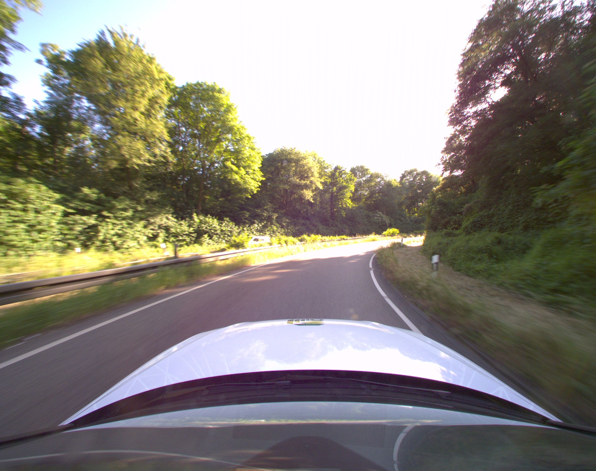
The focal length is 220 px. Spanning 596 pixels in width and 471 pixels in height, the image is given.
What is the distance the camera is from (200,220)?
25.8 meters

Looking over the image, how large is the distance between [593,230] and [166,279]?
1081 centimetres

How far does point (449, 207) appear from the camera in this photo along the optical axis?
88.0 feet

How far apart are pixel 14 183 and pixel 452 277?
1095 inches

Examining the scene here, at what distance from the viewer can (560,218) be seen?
867 cm

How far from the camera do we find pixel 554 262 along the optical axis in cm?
576

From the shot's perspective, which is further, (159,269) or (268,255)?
(268,255)

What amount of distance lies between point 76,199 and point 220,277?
1664 cm

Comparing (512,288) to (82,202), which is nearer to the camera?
(512,288)

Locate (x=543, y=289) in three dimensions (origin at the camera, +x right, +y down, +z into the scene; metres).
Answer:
(6.02, 1.36, 5.55)

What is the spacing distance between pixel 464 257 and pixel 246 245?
10.7 metres

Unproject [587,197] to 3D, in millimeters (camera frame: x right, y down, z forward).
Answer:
(6732, -845, 5266)

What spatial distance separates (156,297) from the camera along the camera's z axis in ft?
16.9

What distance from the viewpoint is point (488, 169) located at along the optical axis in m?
13.3

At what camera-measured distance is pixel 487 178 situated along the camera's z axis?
1553 cm

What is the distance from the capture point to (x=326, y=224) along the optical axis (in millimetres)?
48741

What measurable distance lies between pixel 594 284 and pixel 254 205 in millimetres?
34330

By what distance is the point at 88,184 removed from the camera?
726 inches

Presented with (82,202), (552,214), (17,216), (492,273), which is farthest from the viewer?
(82,202)

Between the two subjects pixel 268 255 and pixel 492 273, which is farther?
pixel 268 255

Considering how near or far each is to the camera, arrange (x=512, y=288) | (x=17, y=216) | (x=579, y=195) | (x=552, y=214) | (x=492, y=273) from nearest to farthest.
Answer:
(x=579, y=195), (x=512, y=288), (x=492, y=273), (x=552, y=214), (x=17, y=216)

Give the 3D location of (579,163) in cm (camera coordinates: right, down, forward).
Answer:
(634, -160, 509)

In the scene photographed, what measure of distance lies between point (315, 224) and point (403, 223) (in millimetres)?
36541
